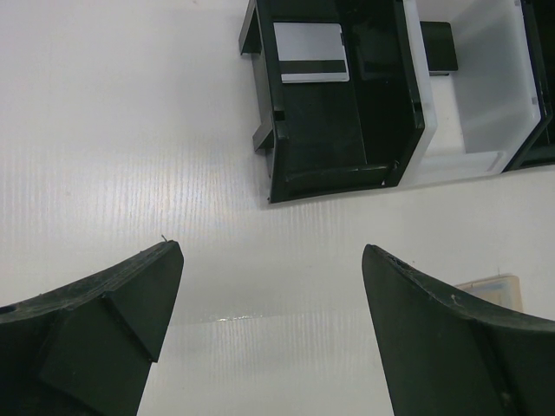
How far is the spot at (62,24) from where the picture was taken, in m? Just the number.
0.271
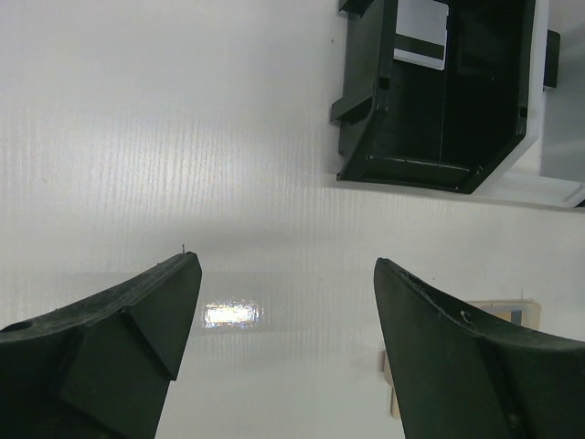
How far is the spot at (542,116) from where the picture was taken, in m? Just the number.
0.348
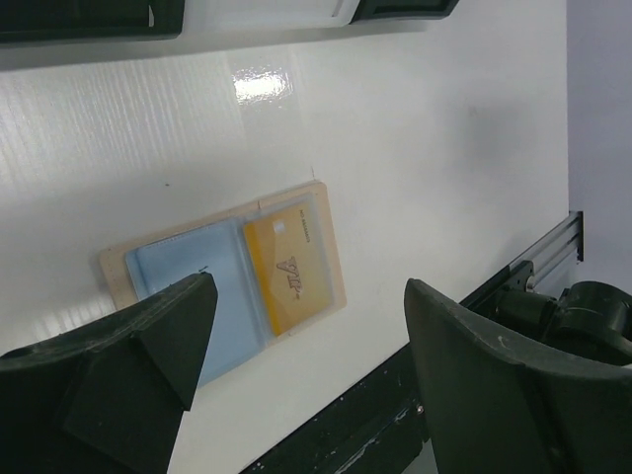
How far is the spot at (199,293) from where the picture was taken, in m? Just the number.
0.130
